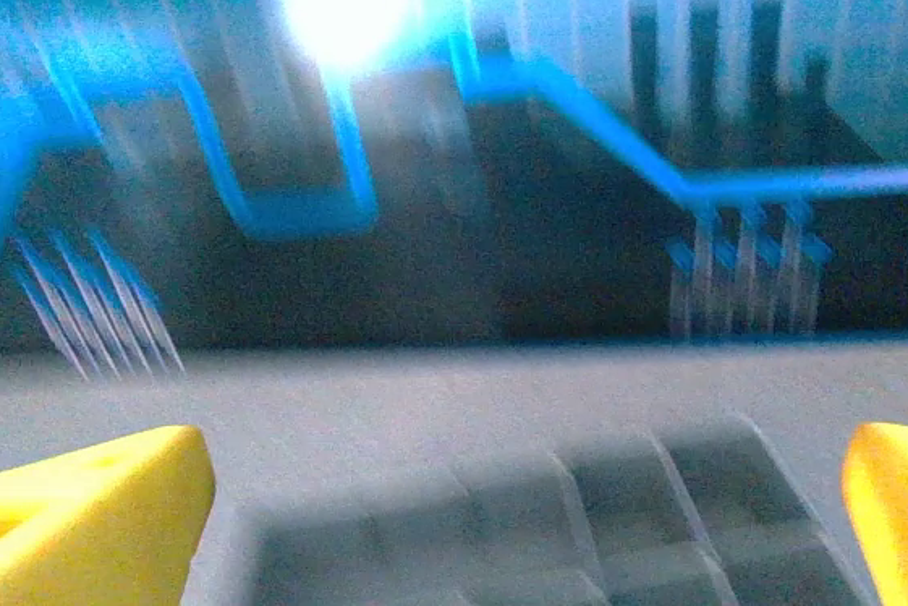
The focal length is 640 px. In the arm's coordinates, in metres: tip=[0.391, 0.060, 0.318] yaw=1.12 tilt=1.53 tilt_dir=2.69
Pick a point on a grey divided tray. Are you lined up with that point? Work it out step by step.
Grey divided tray: at (675, 464)
Going straight down, the gripper lands: below the image
Gap right in the image ~ 0.072 m
Gap up in the image ~ 0.200 m
Image right, in the arm's axes = (cos(yaw), sin(yaw)) = (cos(1.12), sin(1.12)) = (0.436, 0.900)
Image up, in the arm's axes = (-sin(yaw), cos(yaw)) = (-0.900, 0.436)
Move = gap right * image right + gap up * image up = 0.072 * (0.436, 0.900) + 0.200 * (-0.900, 0.436) = (-0.149, 0.152) m
Goal = tip + move = (0.391, 0.060) + (-0.149, 0.152) = (0.242, 0.212) m
Distance to move = sqrt((-0.149)**2 + 0.152**2) = 0.213 m
Lined up (within 0.02 m)? 0.213 >= 0.02, so no
